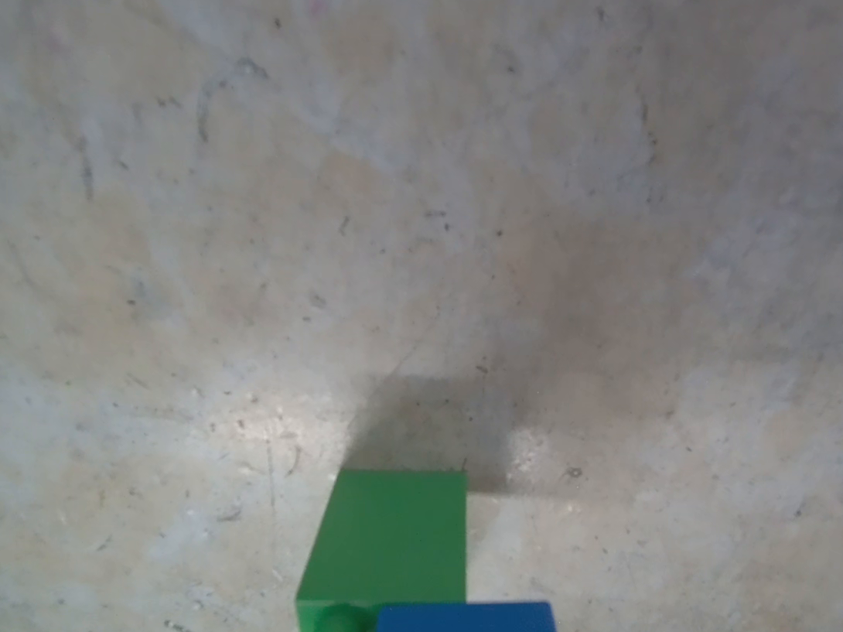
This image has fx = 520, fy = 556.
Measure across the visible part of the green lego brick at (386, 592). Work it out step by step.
Physical span ≈ 3.0 cm
Opposite edges: (297, 592), (465, 592)
Span in pixels = 465 - 297 = 168 px
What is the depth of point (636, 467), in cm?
12.0
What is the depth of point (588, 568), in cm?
13.4
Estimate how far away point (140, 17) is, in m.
0.08
